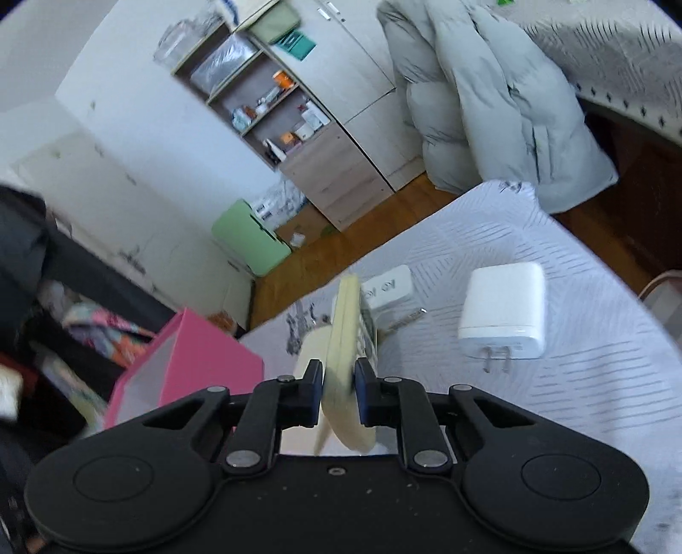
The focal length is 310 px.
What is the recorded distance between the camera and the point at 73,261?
77.5 centimetres

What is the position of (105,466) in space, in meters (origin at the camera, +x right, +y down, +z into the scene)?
(-0.046, 0.034, 0.045)

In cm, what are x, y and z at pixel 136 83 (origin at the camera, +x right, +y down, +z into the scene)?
(-136.4, -146.6, 149.6)

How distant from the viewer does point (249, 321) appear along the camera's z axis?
2.213 m

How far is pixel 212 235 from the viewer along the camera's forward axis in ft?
7.808

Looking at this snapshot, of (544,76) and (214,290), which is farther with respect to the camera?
(214,290)

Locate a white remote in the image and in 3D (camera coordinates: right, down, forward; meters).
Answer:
(390,289), at (0.046, -0.006, 0.262)

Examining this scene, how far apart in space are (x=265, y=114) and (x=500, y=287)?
1.879 metres

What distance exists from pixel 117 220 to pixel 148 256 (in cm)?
33.0

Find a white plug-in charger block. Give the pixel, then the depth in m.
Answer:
[504, 313], 0.153 m

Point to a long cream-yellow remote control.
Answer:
(342, 340)

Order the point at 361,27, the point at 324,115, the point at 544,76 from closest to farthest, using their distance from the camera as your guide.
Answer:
the point at 544,76 < the point at 361,27 < the point at 324,115

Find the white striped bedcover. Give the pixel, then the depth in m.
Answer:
[553, 383], 0.130 m

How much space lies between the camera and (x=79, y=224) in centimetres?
133.5

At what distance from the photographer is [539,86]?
0.418m

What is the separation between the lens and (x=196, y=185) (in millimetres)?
2090

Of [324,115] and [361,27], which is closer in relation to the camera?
[361,27]

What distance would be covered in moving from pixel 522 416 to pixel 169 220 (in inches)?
96.14

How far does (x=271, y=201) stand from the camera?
79.60 inches

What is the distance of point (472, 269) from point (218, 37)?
6.338 ft

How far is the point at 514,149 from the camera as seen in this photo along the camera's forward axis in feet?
1.583
